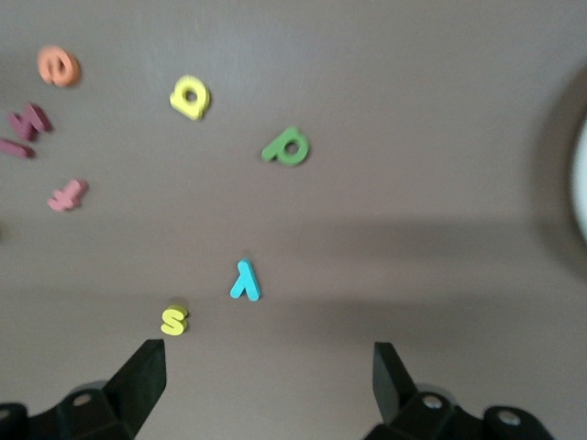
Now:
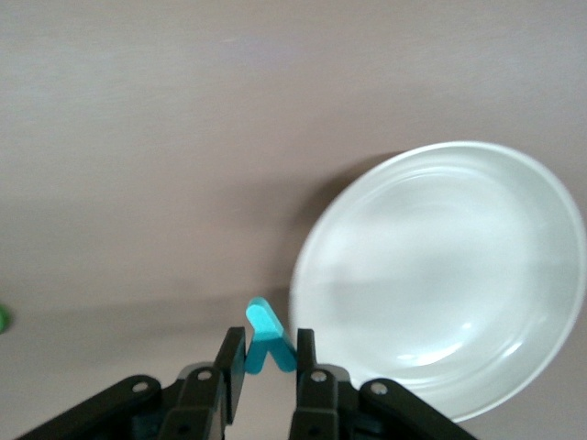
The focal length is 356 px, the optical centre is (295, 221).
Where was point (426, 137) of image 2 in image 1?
out of view
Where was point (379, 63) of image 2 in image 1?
out of view
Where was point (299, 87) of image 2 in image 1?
out of view
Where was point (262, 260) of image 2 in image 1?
[532, 119]
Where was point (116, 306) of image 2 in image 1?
[393, 151]
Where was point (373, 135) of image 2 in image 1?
out of view
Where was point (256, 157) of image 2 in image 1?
[548, 14]
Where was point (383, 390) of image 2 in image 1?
on the gripper
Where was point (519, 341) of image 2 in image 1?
out of view
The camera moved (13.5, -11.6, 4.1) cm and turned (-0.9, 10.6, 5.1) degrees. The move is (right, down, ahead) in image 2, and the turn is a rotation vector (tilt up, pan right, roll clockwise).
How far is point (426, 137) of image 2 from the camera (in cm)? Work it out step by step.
In image 1: out of view, so can't triangulate
Depth by eye ≈ 22.9 cm
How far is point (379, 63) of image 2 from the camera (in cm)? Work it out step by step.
In image 1: out of view, so can't triangulate
Depth by eye ≈ 21.5 cm
